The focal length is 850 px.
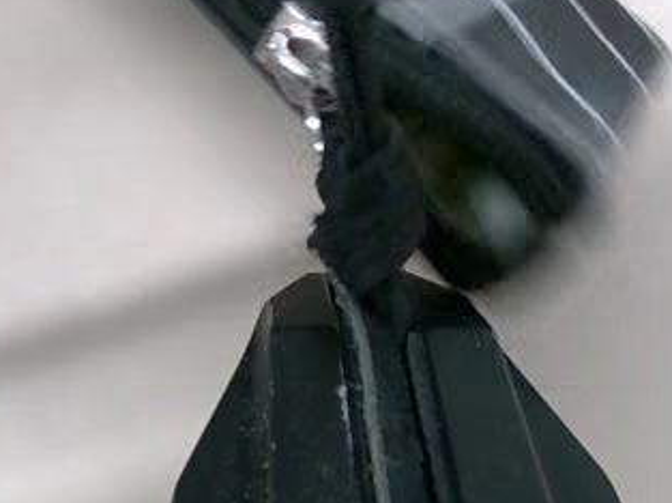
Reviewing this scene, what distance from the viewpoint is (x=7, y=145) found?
6.48 inches

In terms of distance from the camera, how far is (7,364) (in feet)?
0.499

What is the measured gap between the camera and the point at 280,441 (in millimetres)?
64

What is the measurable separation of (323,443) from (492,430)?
0.51 inches

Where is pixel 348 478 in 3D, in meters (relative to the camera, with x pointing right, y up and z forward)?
(0.001, -0.016, 0.062)

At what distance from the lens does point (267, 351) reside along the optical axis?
71 mm

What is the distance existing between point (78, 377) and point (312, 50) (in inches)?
3.59

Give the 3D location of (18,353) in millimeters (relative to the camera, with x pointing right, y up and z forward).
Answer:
(-59, -19, 153)

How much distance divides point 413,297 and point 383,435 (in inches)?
0.64

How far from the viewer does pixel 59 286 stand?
0.520 ft

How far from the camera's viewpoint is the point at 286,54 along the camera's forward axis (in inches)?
3.61

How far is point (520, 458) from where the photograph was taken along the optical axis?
0.065 m

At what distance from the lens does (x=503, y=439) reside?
0.066m

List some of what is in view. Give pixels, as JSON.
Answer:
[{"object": "black zip pull cord", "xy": [342, 160]}]

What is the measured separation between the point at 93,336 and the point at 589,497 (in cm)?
11.2
